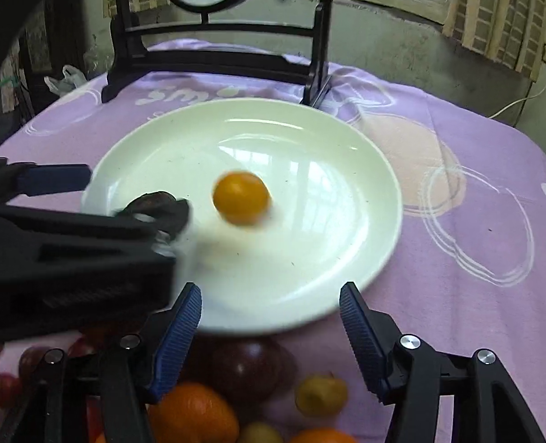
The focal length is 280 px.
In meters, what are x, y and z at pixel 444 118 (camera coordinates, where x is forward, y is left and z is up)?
(0.331, -0.252, 0.150)

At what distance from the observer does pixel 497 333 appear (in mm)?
147

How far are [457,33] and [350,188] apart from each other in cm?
73.9

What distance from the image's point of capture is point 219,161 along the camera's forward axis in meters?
0.260

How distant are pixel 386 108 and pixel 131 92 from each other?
40.4 centimetres

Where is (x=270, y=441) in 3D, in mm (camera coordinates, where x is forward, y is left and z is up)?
(105, 1, -109)

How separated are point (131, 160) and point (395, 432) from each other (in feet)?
0.910

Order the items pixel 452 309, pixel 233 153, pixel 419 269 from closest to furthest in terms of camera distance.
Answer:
1. pixel 452 309
2. pixel 419 269
3. pixel 233 153

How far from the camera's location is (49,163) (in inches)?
10.30

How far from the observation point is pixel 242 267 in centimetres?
18.6

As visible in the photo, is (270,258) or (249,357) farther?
(270,258)

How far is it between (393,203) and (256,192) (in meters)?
0.103

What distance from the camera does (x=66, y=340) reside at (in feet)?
0.467

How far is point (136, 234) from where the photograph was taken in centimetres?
8.5

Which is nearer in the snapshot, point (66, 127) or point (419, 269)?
point (419, 269)

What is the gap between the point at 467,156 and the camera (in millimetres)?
278

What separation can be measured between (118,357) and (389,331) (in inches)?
3.42

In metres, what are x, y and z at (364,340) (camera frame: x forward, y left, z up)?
(0.087, -0.032, -0.042)

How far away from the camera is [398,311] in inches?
6.72

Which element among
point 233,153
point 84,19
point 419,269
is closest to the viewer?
point 419,269

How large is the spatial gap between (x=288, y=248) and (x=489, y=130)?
1.295 ft

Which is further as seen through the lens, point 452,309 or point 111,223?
point 452,309

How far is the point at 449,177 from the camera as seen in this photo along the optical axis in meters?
0.251
